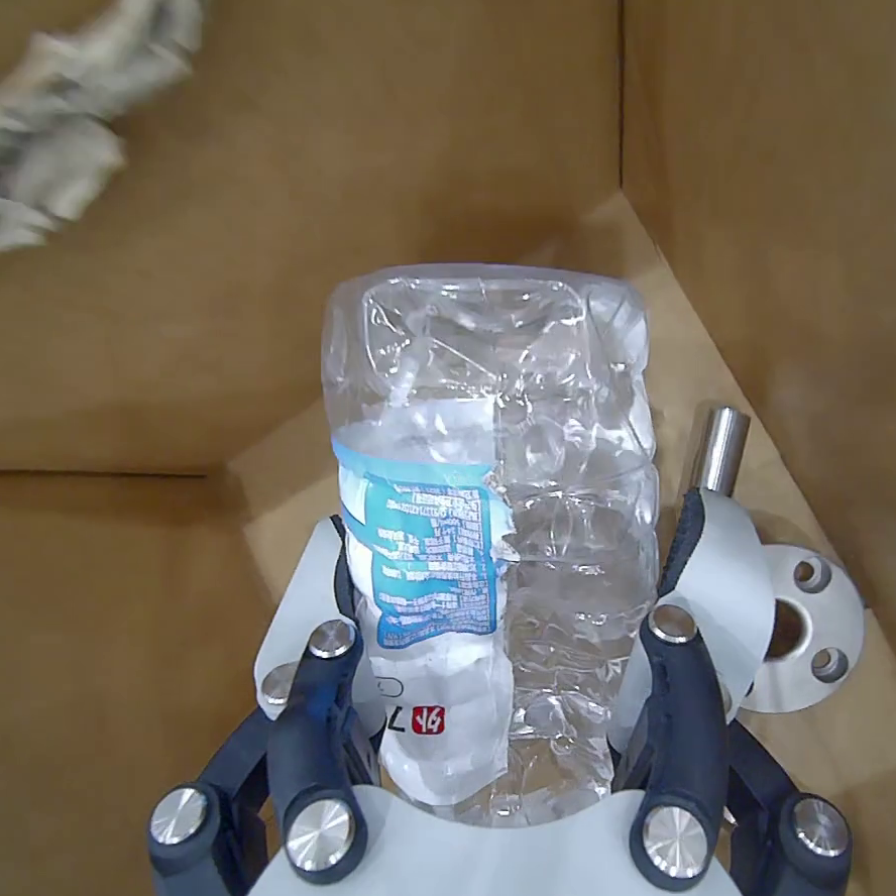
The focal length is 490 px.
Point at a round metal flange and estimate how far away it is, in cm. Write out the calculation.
Position in the image: (817, 639)
Endpoints: (797, 710), (819, 554)
Apparent span = sqrt((819 - 797)^2 + (710 - 554)^2) = 158 px
Real span ≈ 5.2 cm
Depth = focal length * real span / apparent span = 490 * 5.2 / 158 = 16.1 cm
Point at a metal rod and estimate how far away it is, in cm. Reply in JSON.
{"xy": [714, 465], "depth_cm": 17.4}
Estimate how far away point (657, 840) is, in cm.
7.2
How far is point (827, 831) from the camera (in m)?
0.078
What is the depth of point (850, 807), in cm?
17.4
